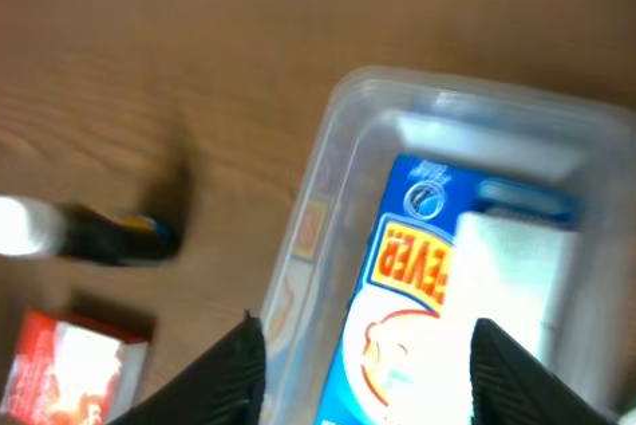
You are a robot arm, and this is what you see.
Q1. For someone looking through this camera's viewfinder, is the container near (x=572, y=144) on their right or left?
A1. Right

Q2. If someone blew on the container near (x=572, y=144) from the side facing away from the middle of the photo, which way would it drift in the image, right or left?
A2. Left

